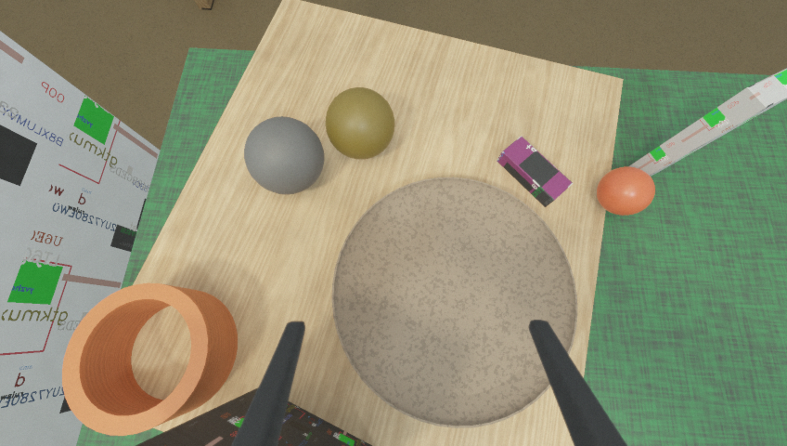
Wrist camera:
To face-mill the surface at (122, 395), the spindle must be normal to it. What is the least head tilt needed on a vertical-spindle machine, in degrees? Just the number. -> 90
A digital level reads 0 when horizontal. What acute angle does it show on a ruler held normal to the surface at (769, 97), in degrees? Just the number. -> 90
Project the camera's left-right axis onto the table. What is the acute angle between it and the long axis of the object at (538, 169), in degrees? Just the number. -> 49
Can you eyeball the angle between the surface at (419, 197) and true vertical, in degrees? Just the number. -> 62
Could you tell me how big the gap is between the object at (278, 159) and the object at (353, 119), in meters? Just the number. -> 0.008
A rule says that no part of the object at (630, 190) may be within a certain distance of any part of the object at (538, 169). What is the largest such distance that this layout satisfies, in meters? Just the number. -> 0.023
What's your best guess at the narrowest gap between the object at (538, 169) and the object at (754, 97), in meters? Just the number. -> 0.066
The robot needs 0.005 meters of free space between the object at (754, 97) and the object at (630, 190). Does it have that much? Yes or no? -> yes
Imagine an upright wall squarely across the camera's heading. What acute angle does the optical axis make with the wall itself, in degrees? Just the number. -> 17
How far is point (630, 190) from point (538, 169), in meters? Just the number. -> 0.074
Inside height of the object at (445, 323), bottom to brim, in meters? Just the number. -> 0.014
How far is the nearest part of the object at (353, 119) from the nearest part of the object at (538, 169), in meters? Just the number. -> 0.102
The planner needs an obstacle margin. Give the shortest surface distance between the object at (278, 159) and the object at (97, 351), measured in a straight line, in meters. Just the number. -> 0.099
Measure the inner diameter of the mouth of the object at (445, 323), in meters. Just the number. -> 0.199
